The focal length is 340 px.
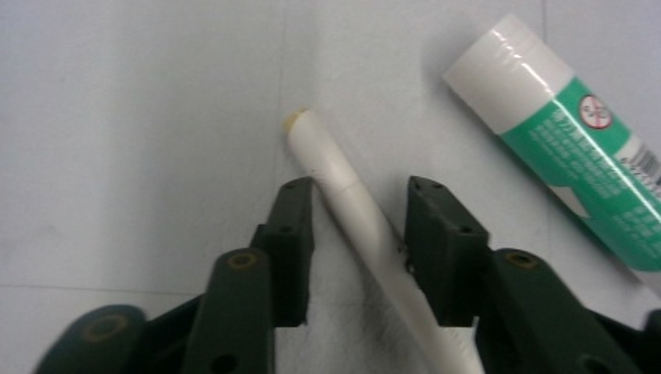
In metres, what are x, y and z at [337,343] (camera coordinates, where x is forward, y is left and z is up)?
(0.110, -0.002, -0.051)

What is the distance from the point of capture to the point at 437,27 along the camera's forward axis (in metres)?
0.119

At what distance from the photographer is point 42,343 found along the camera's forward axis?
0.358 feet

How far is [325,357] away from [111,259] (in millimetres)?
77

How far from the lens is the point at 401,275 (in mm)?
89

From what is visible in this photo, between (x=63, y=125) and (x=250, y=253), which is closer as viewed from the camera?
(x=250, y=253)

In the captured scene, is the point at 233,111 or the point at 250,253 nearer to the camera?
the point at 250,253

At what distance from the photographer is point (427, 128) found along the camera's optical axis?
4.55 inches

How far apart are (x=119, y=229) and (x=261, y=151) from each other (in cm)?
5.4

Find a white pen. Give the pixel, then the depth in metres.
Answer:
(323,156), 0.104 metres

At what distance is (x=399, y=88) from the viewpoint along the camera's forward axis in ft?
0.383

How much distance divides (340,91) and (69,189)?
9.7cm

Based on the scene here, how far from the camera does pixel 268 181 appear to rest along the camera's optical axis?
11.4 centimetres

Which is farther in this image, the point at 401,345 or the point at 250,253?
the point at 401,345

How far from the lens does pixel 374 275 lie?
10.0 centimetres

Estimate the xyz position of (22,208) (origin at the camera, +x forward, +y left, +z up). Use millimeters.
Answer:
(112, 102, -7)

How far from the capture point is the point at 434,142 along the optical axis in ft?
0.378

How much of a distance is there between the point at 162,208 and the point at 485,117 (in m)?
0.108
